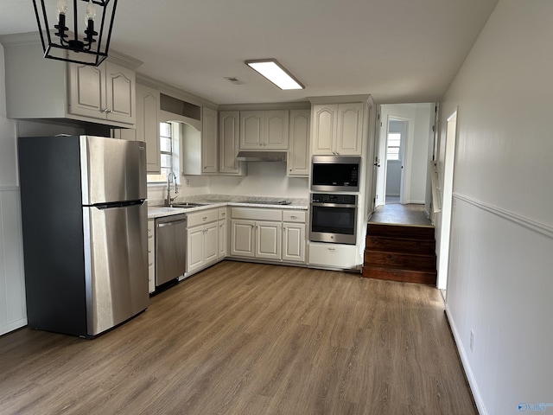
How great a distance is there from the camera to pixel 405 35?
271 cm

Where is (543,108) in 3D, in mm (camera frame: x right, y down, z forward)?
(1045, -386, 1422)

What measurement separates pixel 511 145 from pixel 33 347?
3.51m

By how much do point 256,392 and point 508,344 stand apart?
146 centimetres

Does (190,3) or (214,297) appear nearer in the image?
(190,3)

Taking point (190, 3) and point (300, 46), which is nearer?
point (190, 3)

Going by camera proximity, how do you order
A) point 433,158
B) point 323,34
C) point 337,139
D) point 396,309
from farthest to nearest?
point 433,158 → point 337,139 → point 396,309 → point 323,34

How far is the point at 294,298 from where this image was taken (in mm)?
4016

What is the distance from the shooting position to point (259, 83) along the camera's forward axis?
13.9 feet

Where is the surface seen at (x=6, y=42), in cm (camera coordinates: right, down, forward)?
(-215, -131, 290)

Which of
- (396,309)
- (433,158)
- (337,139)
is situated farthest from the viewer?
(433,158)

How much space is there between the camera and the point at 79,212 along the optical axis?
9.45ft

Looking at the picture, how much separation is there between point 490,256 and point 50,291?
330cm

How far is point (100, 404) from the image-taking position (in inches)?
85.2

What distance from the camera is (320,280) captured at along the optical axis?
4.72 m

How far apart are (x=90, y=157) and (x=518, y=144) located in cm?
282

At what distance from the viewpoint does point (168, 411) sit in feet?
6.92

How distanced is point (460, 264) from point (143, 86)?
12.1 ft

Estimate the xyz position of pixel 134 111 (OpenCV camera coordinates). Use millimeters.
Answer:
(-1389, -933, 3557)

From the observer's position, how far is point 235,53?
10.4ft

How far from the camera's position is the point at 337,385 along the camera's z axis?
2.41 m

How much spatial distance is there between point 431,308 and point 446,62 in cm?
242
